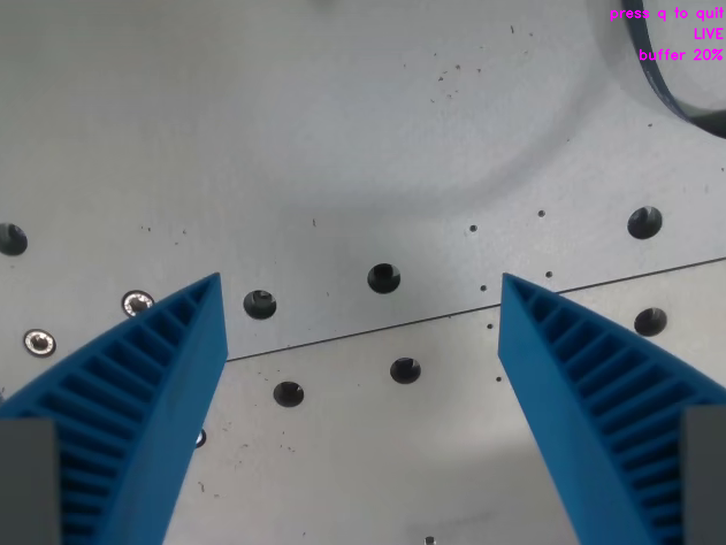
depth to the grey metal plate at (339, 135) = 35.0 cm.
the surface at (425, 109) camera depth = 34.6 cm.
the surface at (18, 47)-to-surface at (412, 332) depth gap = 6.9 cm.
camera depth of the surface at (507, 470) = 44.2 cm.
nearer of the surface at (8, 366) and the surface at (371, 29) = The surface at (371, 29).
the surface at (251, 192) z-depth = 36.2 cm.
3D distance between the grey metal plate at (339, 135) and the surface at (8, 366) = 23.5 cm.
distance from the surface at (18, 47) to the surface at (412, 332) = 24.5 cm.
